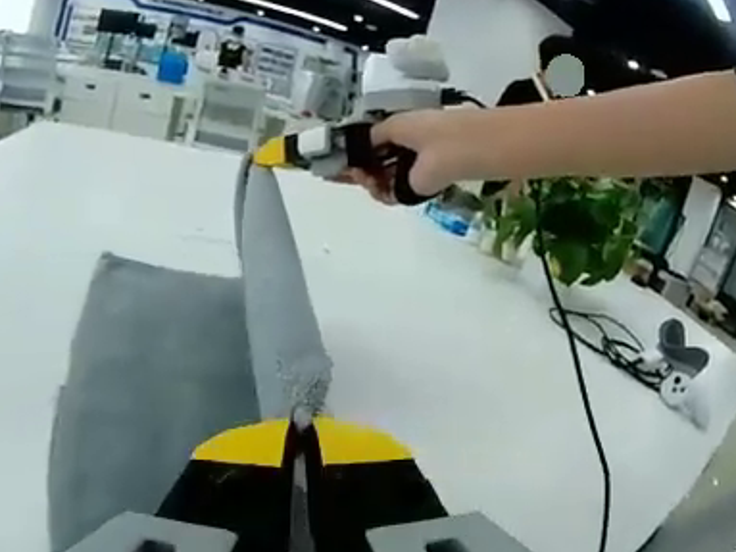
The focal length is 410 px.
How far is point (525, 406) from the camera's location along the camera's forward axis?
445 mm

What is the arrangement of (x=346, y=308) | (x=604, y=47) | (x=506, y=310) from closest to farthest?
(x=346, y=308) < (x=506, y=310) < (x=604, y=47)

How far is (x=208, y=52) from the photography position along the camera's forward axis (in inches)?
122.37

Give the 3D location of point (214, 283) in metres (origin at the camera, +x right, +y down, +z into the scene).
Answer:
(-0.179, 0.011, 0.453)

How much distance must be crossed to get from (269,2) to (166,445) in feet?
21.011

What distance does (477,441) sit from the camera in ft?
1.197

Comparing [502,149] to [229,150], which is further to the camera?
[229,150]

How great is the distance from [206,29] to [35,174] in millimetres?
6007

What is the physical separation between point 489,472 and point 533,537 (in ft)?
0.261

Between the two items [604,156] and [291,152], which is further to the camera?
[291,152]

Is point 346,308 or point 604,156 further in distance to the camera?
point 346,308

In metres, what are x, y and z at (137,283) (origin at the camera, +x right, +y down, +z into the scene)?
(-0.244, 0.013, 0.385)

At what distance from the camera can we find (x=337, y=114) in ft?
11.868

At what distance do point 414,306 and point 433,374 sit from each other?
0.524 ft

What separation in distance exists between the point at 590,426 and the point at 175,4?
688.0 centimetres

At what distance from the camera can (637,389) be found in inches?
22.99

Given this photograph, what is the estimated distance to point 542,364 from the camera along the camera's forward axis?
56.1 centimetres

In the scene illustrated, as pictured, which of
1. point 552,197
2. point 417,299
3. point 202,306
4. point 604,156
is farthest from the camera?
point 552,197

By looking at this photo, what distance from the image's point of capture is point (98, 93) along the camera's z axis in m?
2.086

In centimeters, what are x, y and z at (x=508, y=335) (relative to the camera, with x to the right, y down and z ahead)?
(22.2, 9.6, 61.3)

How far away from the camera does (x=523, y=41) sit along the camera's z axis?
3.080m

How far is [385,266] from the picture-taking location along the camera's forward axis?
0.701 m

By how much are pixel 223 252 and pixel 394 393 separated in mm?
302
